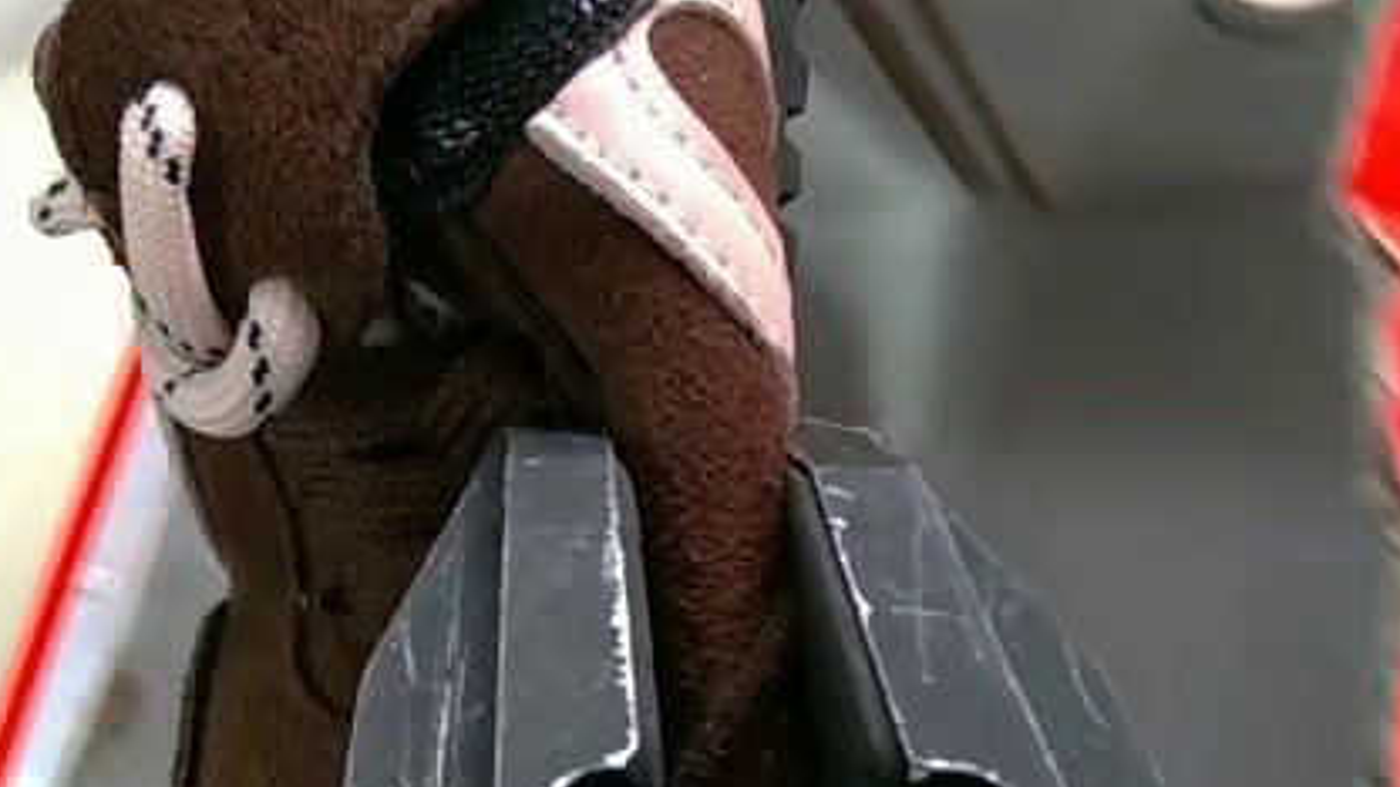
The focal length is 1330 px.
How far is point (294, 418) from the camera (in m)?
0.102
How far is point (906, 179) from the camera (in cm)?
20.7
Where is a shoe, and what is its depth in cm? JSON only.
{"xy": [398, 102], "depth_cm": 9.0}
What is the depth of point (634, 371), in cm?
8.6
